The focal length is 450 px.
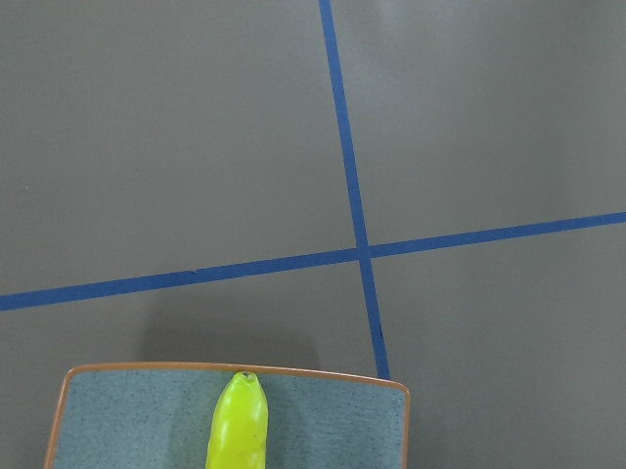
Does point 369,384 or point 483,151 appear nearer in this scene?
point 369,384

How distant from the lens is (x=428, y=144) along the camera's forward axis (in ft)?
1.31

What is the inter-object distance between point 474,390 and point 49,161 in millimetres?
376

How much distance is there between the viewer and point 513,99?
0.43 metres

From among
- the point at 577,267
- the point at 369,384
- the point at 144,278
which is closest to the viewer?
the point at 369,384

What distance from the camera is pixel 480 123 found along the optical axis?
0.42 m

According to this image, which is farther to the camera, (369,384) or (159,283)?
(159,283)

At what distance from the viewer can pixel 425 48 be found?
41.0 cm

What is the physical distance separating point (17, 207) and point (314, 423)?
0.812 ft

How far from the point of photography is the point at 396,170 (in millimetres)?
388

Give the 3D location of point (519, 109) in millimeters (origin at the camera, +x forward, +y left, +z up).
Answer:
(431, -196, 120)

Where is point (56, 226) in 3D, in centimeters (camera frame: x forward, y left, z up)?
(31.4, 17.8, 0.7)

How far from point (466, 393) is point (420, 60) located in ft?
0.96

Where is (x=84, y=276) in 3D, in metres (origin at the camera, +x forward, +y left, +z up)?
(0.315, 0.158, -0.028)

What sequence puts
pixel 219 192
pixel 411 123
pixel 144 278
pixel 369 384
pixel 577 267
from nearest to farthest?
pixel 369 384
pixel 144 278
pixel 219 192
pixel 411 123
pixel 577 267

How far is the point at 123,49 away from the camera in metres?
0.34

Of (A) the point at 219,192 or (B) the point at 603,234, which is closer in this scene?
(A) the point at 219,192

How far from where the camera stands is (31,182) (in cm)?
31.3

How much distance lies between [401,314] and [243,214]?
15.3 cm

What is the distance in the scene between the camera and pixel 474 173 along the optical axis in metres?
0.41

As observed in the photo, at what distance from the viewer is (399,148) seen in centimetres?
39.2

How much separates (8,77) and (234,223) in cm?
18.6

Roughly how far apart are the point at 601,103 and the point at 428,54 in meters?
0.20
